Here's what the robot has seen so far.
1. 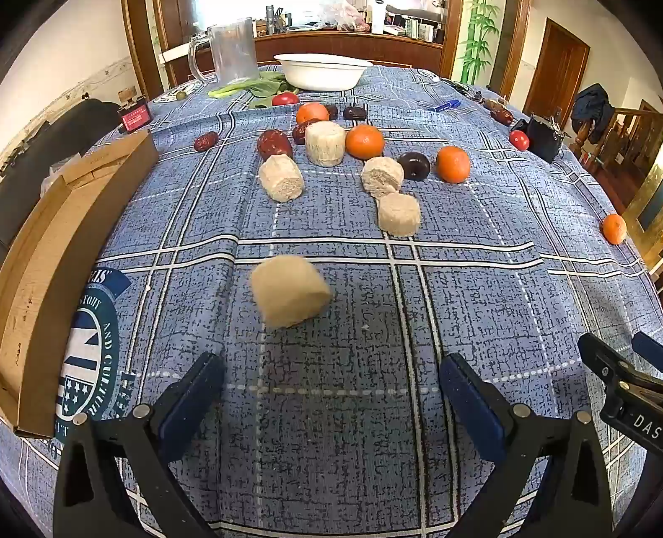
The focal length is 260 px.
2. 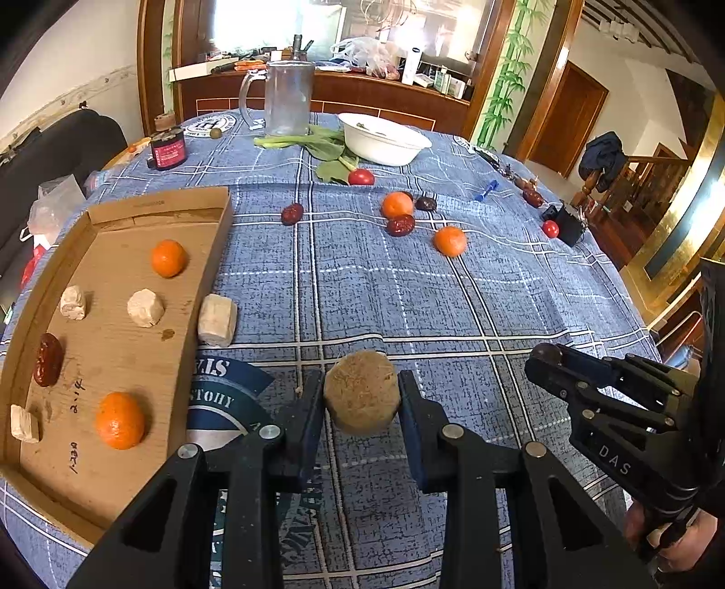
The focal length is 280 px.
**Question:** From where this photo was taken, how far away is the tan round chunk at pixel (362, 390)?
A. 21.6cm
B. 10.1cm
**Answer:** B

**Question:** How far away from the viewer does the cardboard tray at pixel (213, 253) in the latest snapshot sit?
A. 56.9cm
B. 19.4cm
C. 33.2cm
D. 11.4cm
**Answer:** B

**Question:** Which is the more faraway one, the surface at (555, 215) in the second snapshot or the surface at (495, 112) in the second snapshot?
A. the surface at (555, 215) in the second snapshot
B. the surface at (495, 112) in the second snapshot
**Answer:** B

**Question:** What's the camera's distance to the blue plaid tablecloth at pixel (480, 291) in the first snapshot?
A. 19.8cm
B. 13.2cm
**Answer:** B

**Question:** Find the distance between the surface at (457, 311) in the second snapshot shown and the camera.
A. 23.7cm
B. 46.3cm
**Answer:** A

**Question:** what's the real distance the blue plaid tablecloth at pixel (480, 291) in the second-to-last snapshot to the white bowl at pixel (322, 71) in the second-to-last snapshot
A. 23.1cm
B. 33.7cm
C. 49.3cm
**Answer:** B

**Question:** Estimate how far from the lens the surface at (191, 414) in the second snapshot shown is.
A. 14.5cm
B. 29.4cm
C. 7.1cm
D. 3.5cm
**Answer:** A

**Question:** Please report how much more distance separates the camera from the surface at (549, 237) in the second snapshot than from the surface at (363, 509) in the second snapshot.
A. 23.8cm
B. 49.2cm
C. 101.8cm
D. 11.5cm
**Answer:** A

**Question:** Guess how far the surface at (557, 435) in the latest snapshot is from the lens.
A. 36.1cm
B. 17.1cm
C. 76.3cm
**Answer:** B

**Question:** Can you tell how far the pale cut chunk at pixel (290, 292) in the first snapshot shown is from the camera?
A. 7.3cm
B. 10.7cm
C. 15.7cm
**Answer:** B

